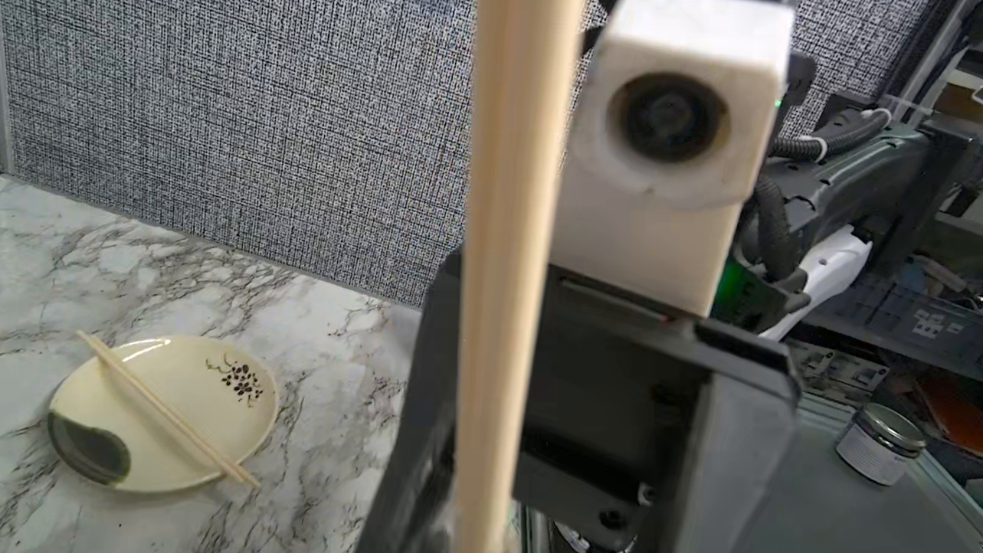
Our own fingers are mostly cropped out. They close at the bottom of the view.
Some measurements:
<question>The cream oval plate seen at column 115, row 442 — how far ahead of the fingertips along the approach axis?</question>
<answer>Roughly 19.7 cm.</answer>
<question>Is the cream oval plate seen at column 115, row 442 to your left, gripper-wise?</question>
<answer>yes</answer>
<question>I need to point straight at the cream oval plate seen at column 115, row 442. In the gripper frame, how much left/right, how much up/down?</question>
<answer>Left: 22.9 cm / down: 17.5 cm.</answer>
